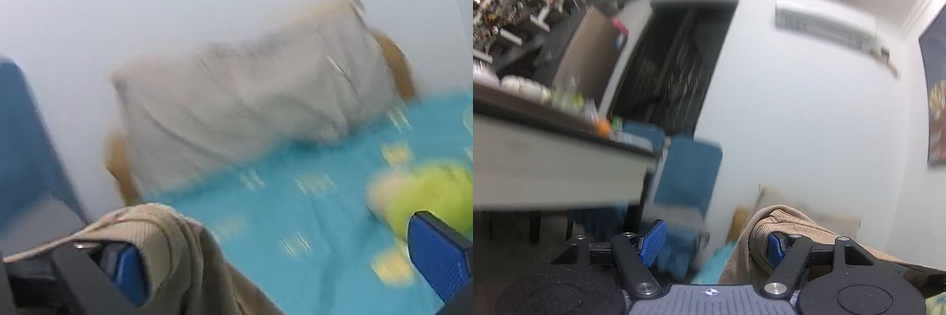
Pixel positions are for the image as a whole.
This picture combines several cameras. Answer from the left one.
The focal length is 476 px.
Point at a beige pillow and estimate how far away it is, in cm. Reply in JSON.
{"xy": [257, 100], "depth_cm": 110.9}
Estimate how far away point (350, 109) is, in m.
1.12
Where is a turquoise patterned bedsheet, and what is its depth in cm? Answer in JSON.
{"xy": [321, 222], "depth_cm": 75.2}
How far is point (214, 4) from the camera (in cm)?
128.7
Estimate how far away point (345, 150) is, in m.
1.03
